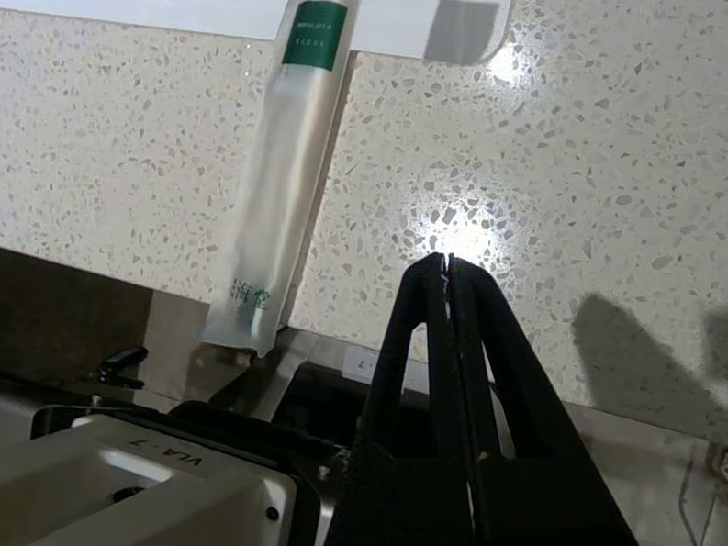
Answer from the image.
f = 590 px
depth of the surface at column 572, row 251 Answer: 23.6 cm
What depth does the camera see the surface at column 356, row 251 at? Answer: 26.9 cm
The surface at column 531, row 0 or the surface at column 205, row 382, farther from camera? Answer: the surface at column 205, row 382
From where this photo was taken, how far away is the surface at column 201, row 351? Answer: 133.5 cm
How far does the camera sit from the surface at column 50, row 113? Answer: 33.4 cm
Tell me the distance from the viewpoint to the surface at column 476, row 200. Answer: 25.0 cm
